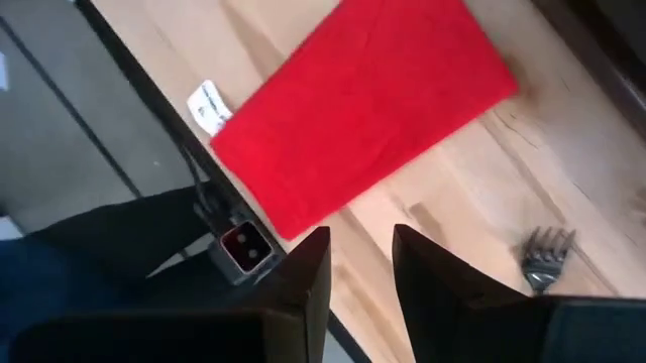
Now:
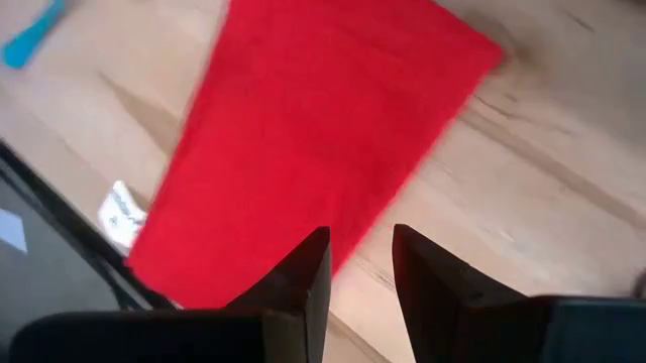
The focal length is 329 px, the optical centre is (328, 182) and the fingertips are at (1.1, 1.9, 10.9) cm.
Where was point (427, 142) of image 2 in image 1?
[457, 125]
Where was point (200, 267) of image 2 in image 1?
[267, 164]
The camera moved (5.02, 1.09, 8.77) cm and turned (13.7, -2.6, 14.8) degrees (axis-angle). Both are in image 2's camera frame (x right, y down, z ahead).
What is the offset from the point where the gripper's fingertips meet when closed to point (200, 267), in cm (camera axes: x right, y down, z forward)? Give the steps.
Match in image 1: (267, 164)
Lens distortion: small
Corrected for the turn = (267, 164) rotated by (-13.7, 2.6, -14.8) degrees = (289, 257)
Disparity in x = 289 - 200 = 89 px
Pixels from centre = 289 - 328 = -39 px
Depth = (focal length * move right - pixels from centre * move ahead) / disparity = (329 * 5.02 - (-39) * 8.77) / 89 = (1651.58 - (-342.03)) / 89 = 1993.61 / 89 = 22.4 cm
Right of the camera = (x - centre x) * depth / focal length = (200 - 328) * 22.4 / 329 = -8.7 cm
Down from the camera = (y - centre y) * depth / focal length = (267 - 182) * 22.4 / 329 = 5.8 cm
Offset = (right, down, depth) - fingertips = (-8.7, 5.8, 22.4) - (1.1, 1.9, 10.9) = (-9.8, 3.9, 11.5) cm
Is that point where the fingertips would close? no
